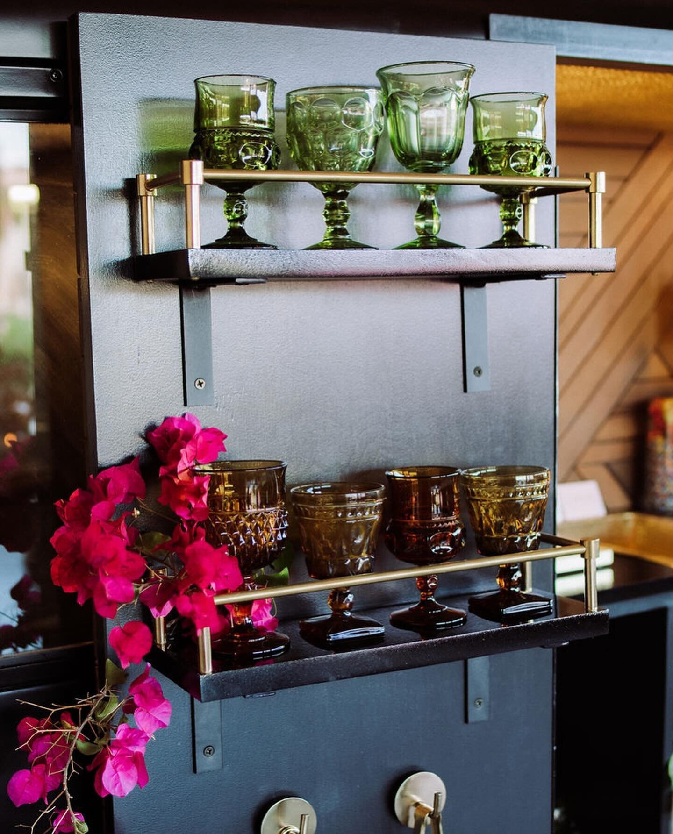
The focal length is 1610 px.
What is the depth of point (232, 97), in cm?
134.7
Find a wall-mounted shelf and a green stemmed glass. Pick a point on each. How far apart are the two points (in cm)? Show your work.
Wall-mounted shelf: pixel (353, 263), depth ≈ 134.8 cm
Green stemmed glass: pixel (426, 131), depth ≈ 141.7 cm
Gap across the image ≈ 13.9 cm
Depth gap = 141.7 - 134.8 = 6.9 cm
Distance = √(gap across the image² + depth gap²) = √(13.9² + 6.9²) = 15.5 cm
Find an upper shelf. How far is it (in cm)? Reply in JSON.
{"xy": [371, 265], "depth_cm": 135.3}
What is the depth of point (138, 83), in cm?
140.1
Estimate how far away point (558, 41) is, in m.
1.637
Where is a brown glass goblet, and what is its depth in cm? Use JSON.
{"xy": [247, 542], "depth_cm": 136.2}
